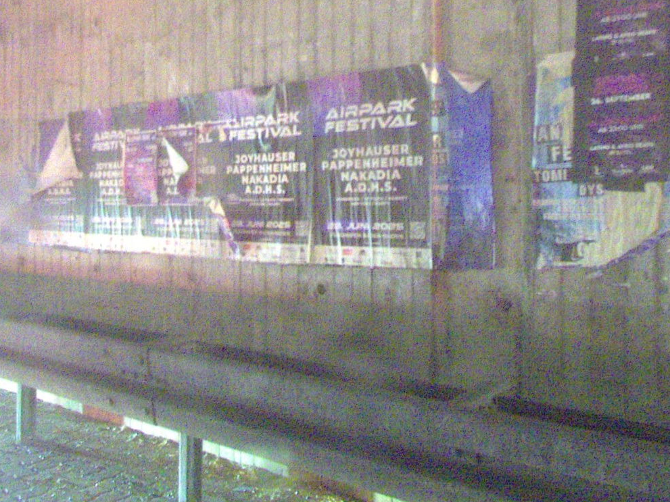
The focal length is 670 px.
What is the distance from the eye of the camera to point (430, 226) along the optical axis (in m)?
2.82

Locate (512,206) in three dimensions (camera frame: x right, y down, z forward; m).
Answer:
(0.67, -0.17, 2.69)

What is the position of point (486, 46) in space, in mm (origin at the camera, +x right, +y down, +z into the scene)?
(593, -793, 2714)

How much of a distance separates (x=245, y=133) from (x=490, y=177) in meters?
1.24

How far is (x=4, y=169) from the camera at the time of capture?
4.49 meters

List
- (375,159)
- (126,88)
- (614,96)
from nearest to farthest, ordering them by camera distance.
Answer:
(614,96)
(375,159)
(126,88)

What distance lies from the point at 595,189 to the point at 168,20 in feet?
7.69

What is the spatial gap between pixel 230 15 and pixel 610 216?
6.53 feet

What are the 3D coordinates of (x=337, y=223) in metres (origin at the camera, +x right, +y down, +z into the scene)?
(0.00, -0.12, 3.05)

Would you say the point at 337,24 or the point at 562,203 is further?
the point at 337,24

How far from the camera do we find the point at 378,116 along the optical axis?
116 inches

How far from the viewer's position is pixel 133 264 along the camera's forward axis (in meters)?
3.81

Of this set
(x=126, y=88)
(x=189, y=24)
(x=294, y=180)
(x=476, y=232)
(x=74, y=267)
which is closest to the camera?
(x=476, y=232)

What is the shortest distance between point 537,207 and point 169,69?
2.07m

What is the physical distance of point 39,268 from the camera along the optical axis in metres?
4.29

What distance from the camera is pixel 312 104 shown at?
309cm

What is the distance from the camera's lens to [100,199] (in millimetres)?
3915

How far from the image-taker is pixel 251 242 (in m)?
3.34

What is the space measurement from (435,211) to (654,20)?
1.00m

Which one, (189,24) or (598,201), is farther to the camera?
(189,24)

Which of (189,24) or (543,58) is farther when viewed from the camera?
(189,24)

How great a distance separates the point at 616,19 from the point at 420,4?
0.75 m

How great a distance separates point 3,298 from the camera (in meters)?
9.14
